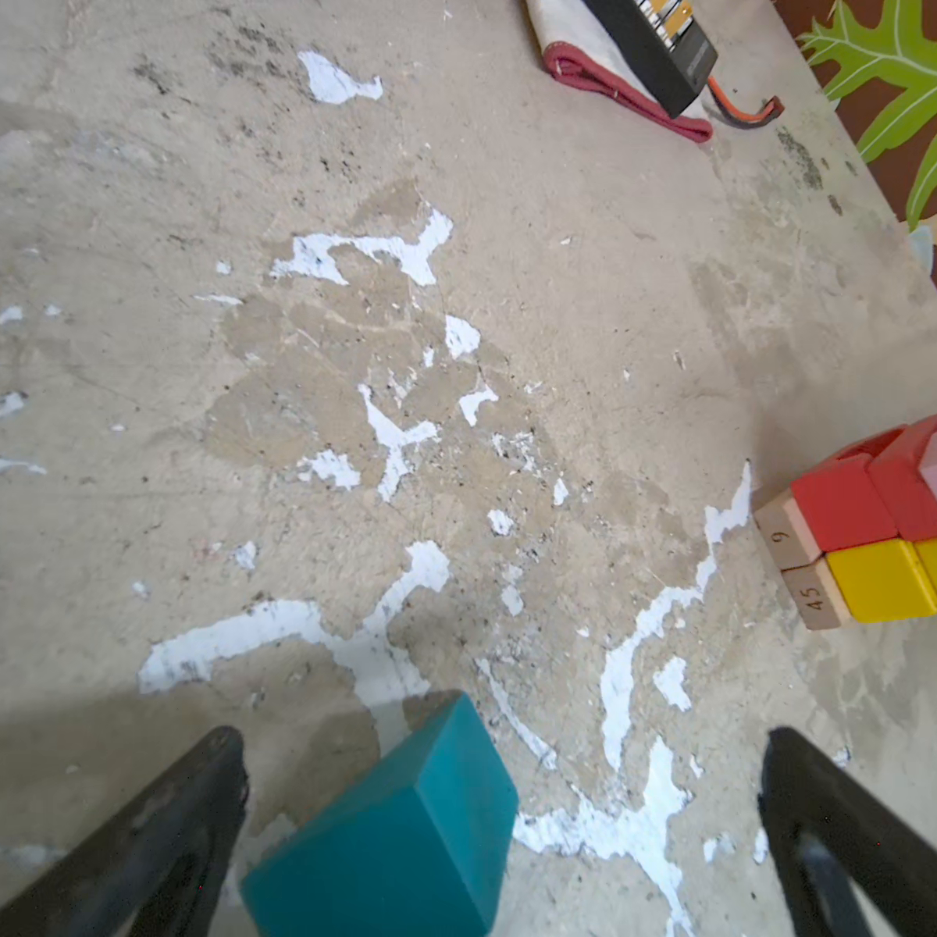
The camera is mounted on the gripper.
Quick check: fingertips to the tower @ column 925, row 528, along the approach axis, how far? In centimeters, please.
~9.3 cm
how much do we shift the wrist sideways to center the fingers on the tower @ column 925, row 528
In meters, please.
right: 0.152 m
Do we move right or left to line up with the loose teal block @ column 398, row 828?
left
